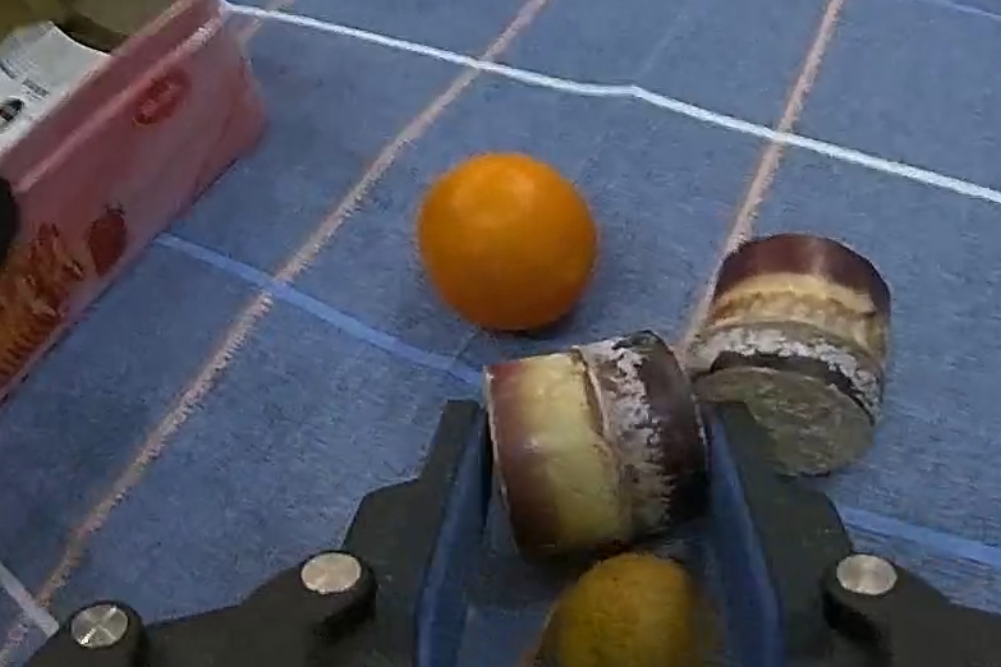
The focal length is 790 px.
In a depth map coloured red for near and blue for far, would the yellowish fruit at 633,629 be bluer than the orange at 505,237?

no

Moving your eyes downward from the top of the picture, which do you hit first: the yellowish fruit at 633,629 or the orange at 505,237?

the orange

